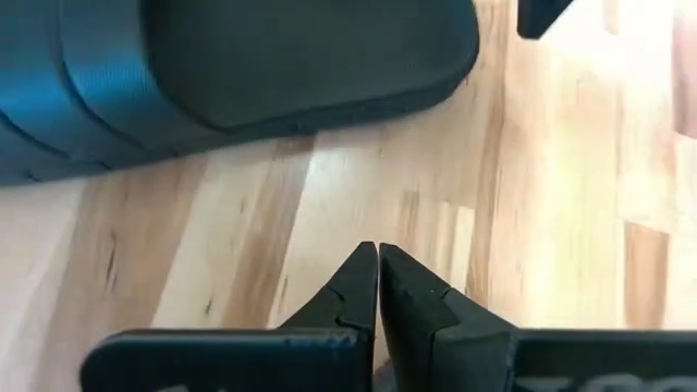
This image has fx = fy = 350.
**What depth would a depth sensor at the camera report for the spot at pixel (19, 239)?**
13 centimeters

**Estimate the true distance between the spot at pixel (525, 108) and the spot at pixel (563, 201).**
6 centimeters

**what is distance of the spot at pixel (192, 213) to the camera**
15 centimeters

**The spot at pixel (563, 201) and the spot at pixel (620, 46): which one is nearer to the camera?**
The spot at pixel (563, 201)

**Camera distance of the spot at pixel (518, 326)?**
17 centimeters

**What depth does the camera see the spot at pixel (525, 108) at?**
20 centimeters

**Give me the depth of the spot at pixel (599, 164).**
20 centimeters

